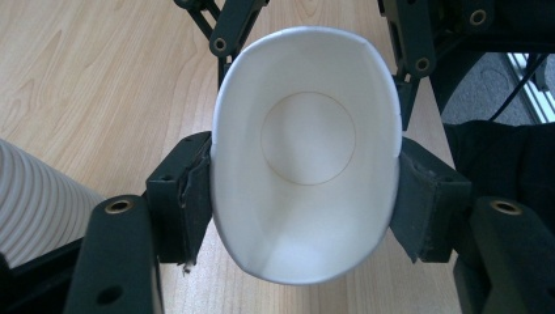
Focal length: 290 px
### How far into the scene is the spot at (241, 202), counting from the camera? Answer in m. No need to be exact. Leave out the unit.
0.09

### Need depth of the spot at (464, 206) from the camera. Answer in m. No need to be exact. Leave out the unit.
0.06

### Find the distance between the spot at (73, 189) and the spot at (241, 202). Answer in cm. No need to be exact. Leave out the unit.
13

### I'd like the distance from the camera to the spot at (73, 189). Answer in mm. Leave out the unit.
168

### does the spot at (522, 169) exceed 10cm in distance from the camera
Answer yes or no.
Yes.

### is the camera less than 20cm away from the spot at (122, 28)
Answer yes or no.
No.

